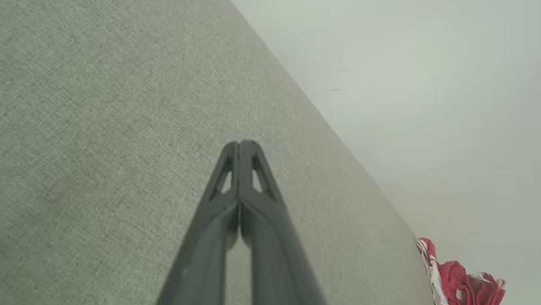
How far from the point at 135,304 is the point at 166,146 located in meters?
0.095

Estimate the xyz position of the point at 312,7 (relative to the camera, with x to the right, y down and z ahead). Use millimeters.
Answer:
(75, -255, 566)

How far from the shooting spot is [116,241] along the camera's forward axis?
17.1 cm

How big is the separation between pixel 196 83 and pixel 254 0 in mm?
369

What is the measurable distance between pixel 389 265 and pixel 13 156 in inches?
17.24

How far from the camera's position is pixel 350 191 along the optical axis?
45.0cm

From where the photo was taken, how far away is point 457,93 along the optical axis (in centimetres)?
65.6

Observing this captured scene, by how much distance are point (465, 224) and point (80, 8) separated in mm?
988

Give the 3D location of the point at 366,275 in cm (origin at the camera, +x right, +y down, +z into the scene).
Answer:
(10.2, 13.3, 37.9)

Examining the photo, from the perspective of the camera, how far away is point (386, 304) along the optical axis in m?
0.398

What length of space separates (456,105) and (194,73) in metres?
0.590

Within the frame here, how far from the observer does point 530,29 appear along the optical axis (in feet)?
1.845

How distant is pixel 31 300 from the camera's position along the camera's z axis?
134mm

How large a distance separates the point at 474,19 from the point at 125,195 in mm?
619

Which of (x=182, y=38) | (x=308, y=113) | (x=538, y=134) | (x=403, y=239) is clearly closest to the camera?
(x=182, y=38)

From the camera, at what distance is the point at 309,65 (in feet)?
2.109

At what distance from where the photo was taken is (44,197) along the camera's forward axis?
149 millimetres

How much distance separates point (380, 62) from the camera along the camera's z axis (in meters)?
0.627

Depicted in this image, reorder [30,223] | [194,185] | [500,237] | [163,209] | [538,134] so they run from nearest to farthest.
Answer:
[30,223], [163,209], [194,185], [538,134], [500,237]

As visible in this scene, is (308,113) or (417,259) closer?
(308,113)

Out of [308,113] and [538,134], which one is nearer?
[308,113]

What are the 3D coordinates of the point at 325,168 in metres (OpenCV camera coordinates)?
(0.066, 0.019, 0.410)

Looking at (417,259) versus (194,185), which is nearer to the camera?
(194,185)
